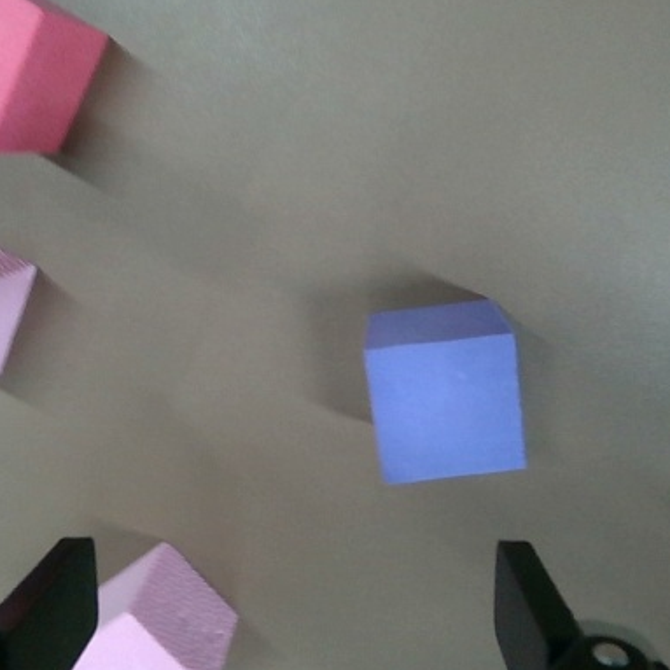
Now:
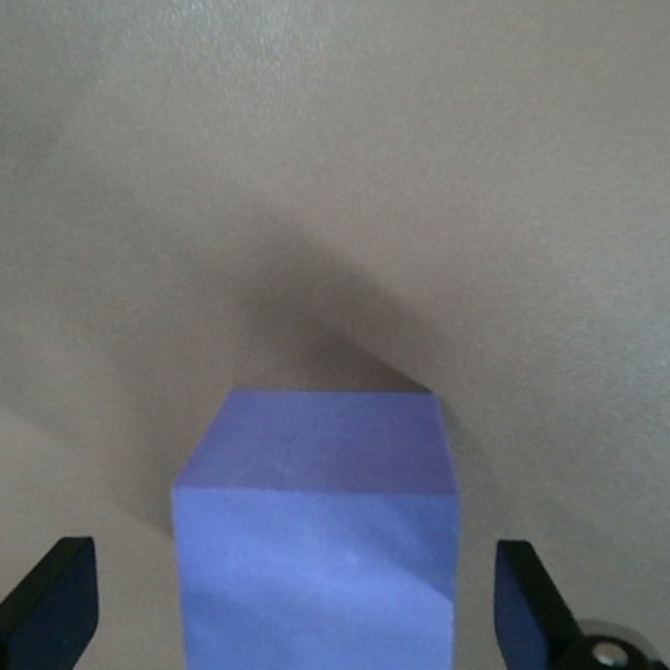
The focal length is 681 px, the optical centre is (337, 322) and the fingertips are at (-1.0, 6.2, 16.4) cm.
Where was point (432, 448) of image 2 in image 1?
[495, 318]
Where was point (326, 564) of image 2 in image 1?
[449, 381]
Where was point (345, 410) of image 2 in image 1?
[442, 311]
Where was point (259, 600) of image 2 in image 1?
[415, 406]
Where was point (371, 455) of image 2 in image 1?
[462, 326]
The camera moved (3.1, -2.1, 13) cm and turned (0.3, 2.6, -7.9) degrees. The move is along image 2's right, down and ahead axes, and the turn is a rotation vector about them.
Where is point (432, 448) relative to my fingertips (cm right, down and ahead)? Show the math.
In image 1: (495, 318)
Lens distortion: small
Without the rotation = (495, 318) rotated by (-0.3, -2.6, 7.9) degrees = (462, 341)
Shift in y = 341 - 448 = -107 px
Pixels from centre = 341 - 322 = 19 px
Depth = (focal length * move down - pixels from centre * move ahead) / shift = (681 * (-2.1) - 19 * 13) / (-107) = (-1430.1 - 247) / (-107) = -1677.1 / (-107) = 15.7 cm
Right of the camera = (x - centre x) * depth / focal length = (432 - 337) * 15.7 / 681 = 2.2 cm
Down from the camera = (y - centre y) * depth / focal length = (448 - 322) * 15.7 / 681 = 2.9 cm
Offset = (right, down, depth) - fingertips = (2.2, 2.9, 15.7) - (-1.0, 6.2, 16.4) = (3.2, -3.3, -0.7) cm
Between the fingers? no
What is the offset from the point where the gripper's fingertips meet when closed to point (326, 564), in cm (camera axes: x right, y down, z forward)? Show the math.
In image 1: (449, 381)
Lens distortion: small
Without the rotation = (449, 381) rotated by (-0.3, -2.6, 7.9) degrees = (408, 397)
Shift in y = 397 - 564 = -167 px
Pixels from centre = 397 - 322 = 75 px
Depth = (focal length * move down - pixels from centre * move ahead) / shift = (681 * (-2.1) - 75 * 13) / (-167) = (-1430.1 - 975) / (-167) = -2405.1 / (-167) = 14.4 cm
Right of the camera = (x - centre x) * depth / focal length = (326 - 337) * 14.4 / 681 = -0.2 cm
Down from the camera = (y - centre y) * depth / focal length = (564 - 322) * 14.4 / 681 = 5.1 cm
Offset = (right, down, depth) - fingertips = (-0.2, 5.1, 14.4) - (-1.0, 6.2, 16.4) = (0.8, -1.1, -2.0) cm
Between the fingers? maybe
